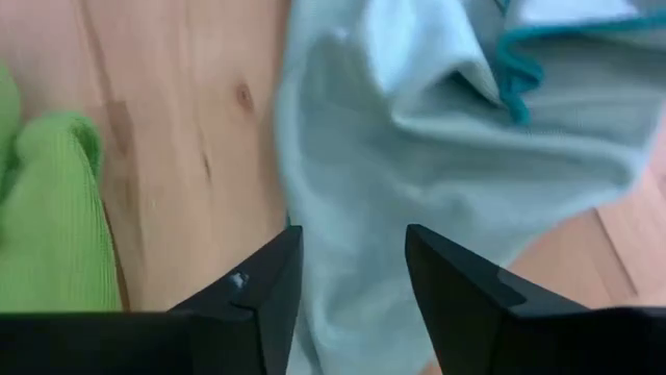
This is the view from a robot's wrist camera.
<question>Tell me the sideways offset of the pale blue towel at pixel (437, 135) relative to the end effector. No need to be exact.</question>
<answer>right by 3 cm</answer>
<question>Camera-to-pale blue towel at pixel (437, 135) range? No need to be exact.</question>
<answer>around 14 cm</answer>
